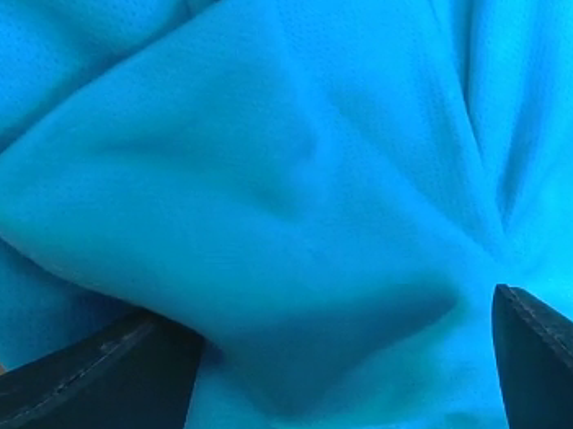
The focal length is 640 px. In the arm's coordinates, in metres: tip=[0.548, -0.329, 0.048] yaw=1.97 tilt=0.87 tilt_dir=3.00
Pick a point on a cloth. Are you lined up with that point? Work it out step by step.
Cloth: pixel (288, 88)
Going straight down, the gripper lands at: (341, 295)
Gap right in the image: about -0.013 m
Gap up in the image: about 0.048 m
Image right, in the arm's axes = (cos(yaw), sin(yaw)) = (cos(1.97), sin(1.97)) = (-0.389, 0.921)
Image up, in the arm's axes = (-sin(yaw), cos(yaw)) = (-0.921, -0.389)
Move = gap right * image right + gap up * image up = -0.013 * (-0.389, 0.921) + 0.048 * (-0.921, -0.389) = (-0.039, -0.031) m
New position = tip + move = (0.548, -0.329) + (-0.039, -0.031) = (0.509, -0.360) m
Distance to move = sqrt((-0.039)^2 + (-0.031)^2) = 0.050 m
Lined up (within 0.02 m)? 0.050 >= 0.02, so no
